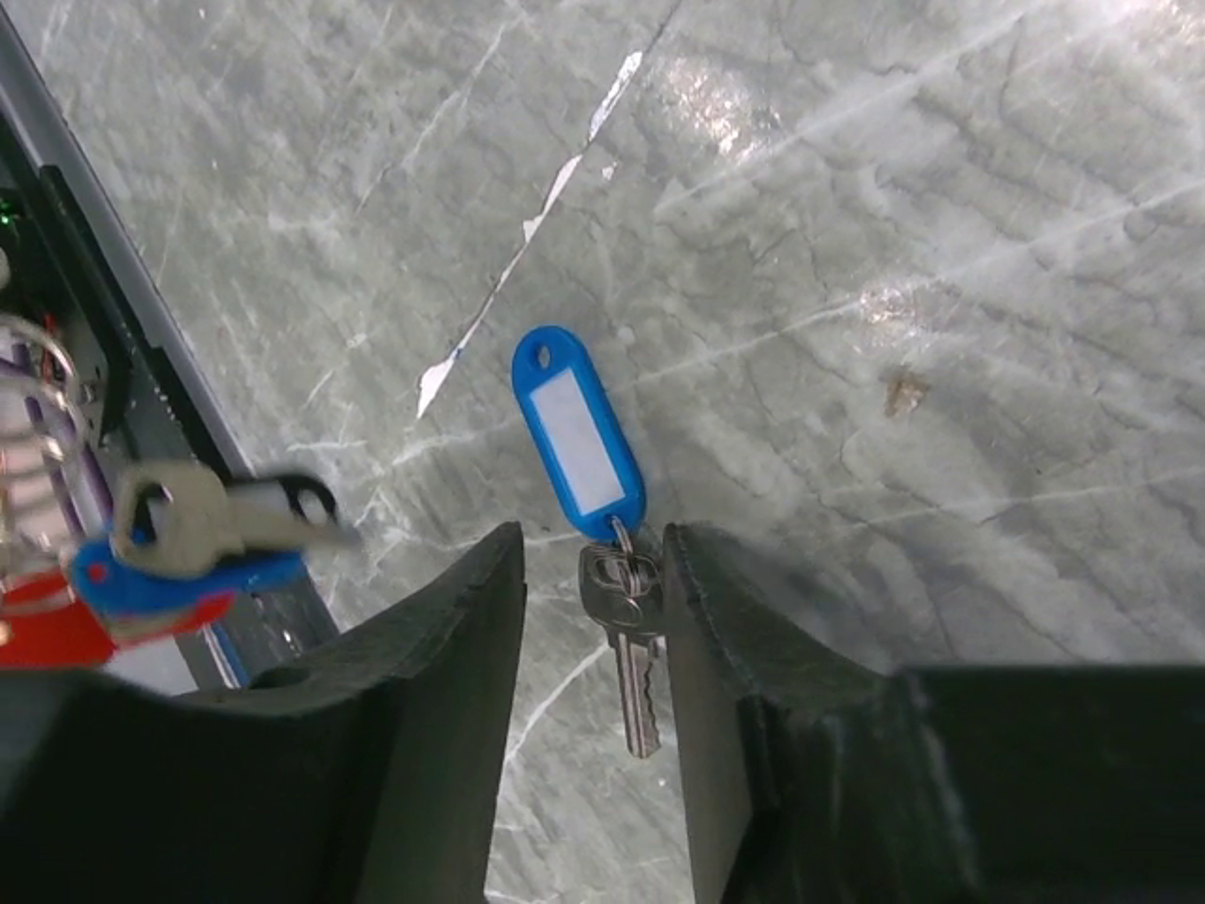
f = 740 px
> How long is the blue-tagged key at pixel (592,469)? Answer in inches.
1.7 in
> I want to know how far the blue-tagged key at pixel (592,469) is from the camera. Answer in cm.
15.7 cm
